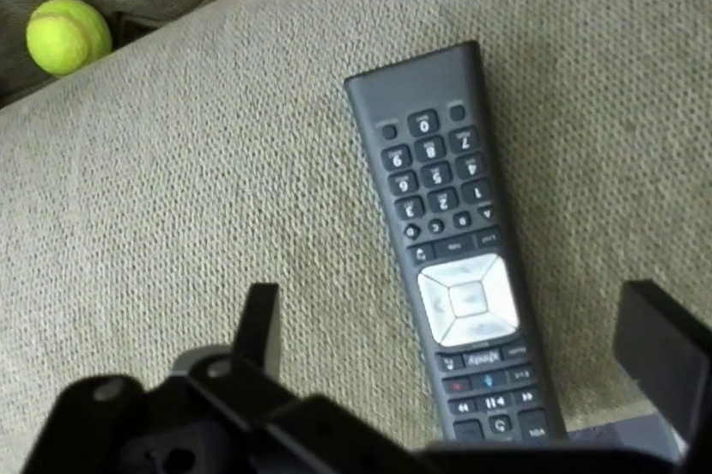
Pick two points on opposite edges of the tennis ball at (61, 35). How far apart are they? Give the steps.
Real span ≈ 6.2 cm
Opposite edges: (29, 52), (102, 15)
Span in pixels = √((102 − 29)² + (52 − 15)²) = 82 px
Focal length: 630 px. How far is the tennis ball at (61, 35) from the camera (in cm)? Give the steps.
Depth = focal length × real span / span in pixels = 630 × 6.2 / 82 = 47.6 cm
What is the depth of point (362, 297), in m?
0.268
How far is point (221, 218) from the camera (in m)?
0.277
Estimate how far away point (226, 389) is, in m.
0.108
